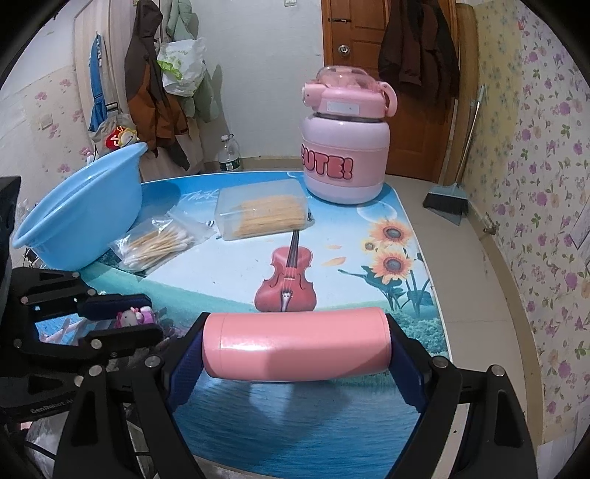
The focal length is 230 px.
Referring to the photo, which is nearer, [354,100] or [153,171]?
[354,100]

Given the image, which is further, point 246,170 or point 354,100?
point 246,170

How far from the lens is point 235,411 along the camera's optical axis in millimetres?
106

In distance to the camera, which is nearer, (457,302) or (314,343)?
(314,343)

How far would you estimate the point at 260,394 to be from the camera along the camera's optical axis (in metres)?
0.115

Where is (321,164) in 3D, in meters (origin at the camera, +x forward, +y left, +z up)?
(0.229, -0.028, 0.096)

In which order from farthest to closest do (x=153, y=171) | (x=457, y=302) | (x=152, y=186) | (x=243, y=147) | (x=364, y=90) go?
(x=243, y=147) → (x=153, y=171) → (x=457, y=302) → (x=152, y=186) → (x=364, y=90)

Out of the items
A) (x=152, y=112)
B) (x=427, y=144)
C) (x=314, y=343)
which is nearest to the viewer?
(x=314, y=343)

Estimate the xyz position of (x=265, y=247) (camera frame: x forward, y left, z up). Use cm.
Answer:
(21.2, 2.8, 0.5)

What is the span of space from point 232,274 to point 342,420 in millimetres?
142

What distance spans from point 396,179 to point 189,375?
170.2cm

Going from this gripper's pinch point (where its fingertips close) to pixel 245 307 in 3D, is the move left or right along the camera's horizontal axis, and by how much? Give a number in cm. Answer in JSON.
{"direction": "left", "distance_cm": 3.9}

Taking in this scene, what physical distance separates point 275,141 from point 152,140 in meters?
0.898

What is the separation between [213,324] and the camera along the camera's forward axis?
9.9 cm

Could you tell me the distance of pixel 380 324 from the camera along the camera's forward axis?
93 millimetres

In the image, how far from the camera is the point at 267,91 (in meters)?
1.254

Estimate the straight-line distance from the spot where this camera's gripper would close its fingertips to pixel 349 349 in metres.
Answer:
0.046

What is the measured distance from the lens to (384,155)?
0.222 metres

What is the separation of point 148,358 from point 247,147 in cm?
177.9

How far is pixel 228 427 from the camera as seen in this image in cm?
9.8

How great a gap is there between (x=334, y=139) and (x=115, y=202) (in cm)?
25.6

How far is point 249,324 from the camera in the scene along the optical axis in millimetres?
98

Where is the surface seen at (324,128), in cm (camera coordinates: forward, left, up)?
(20.6, -3.0, 12.8)

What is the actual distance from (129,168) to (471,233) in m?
1.475

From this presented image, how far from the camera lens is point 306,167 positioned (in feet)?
0.823

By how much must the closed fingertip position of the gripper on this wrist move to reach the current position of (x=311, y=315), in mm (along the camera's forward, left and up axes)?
(-27, -6, 8)

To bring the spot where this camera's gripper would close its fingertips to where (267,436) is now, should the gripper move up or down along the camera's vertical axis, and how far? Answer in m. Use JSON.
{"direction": "down", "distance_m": 0.067}
